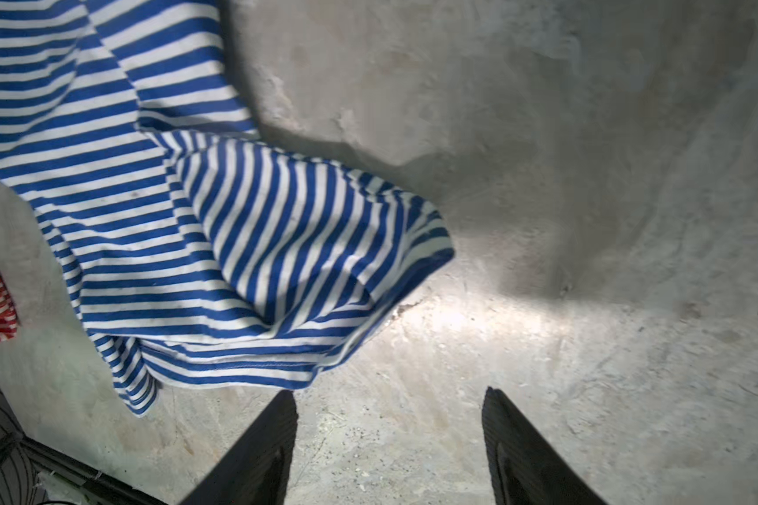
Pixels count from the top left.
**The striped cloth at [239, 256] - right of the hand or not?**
No

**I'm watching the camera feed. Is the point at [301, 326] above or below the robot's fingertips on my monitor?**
Above

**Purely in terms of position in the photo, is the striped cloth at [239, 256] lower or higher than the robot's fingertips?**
Higher

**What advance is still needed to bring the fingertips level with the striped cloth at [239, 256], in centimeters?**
6.6

